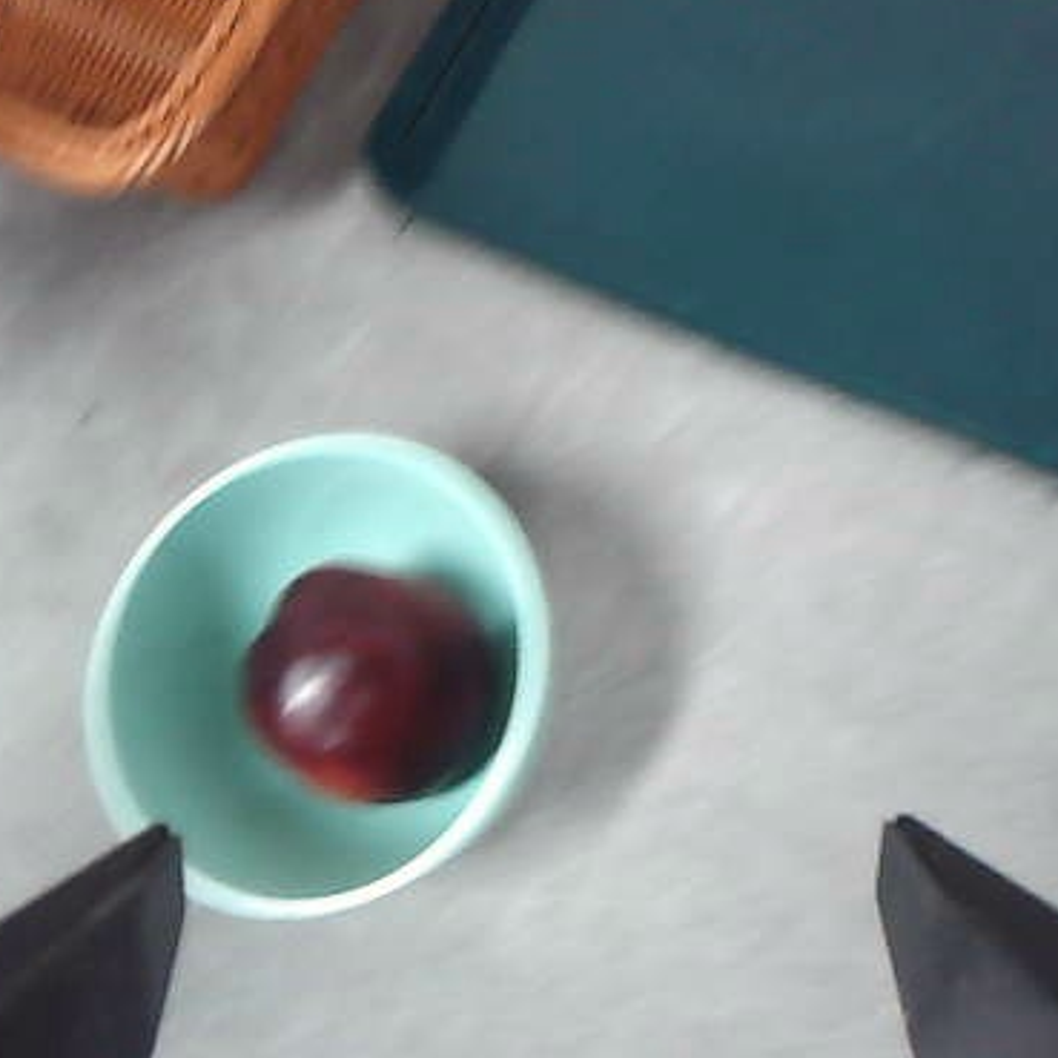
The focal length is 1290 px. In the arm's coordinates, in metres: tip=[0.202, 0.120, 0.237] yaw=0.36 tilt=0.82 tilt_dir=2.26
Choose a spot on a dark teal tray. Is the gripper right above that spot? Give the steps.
Dark teal tray: at (996, 170)
Spot straight below the gripper: (820, 1003)
Offset right in the picture: about 0.066 m
Offset up in the picture: about 0.216 m
Picture right, in the arm's axes = (cos(yaw), sin(yaw)) = (cos(0.36), sin(0.36)) = (0.936, 0.352)
Picture up, in the arm's axes = (-sin(yaw), cos(yaw)) = (-0.352, 0.936)
Move = offset right * picture right + offset up * picture up = 0.066 * (0.936, 0.352) + 0.216 * (-0.352, 0.936) = (-0.014, 0.225) m
Target = tip + move = (0.202, 0.120) + (-0.014, 0.225) = (0.188, 0.345) m
Distance to move = sqrt((-0.014)^2 + 0.225^2) = 0.225 m
Lined up (within 0.02 m)? 0.225 >= 0.02, so no
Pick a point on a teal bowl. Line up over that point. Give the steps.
Teal bowl: at (273, 850)
Spot straight below the gripper: (820, 1003)
Offset right in the picture: about -0.125 m
Offset up in the picture: about 0.035 m
Picture right, in the arm's axes = (cos(yaw), sin(yaw)) = (cos(0.36), sin(0.36)) = (0.936, 0.352)
Picture up, in the arm's axes = (-sin(yaw), cos(yaw)) = (-0.352, 0.936)
Move = offset right * picture right + offset up * picture up = -0.125 * (0.936, 0.352) + 0.035 * (-0.352, 0.936) = (-0.129, -0.011) m
Target = tip + move = (0.202, 0.120) + (-0.129, -0.011) = (0.073, 0.109) m
Distance to move = sqrt((-0.129)^2 + (-0.011)^2) = 0.129 m
Lined up to begin with (within 0.02 m)? 0.129 >= 0.02, so no
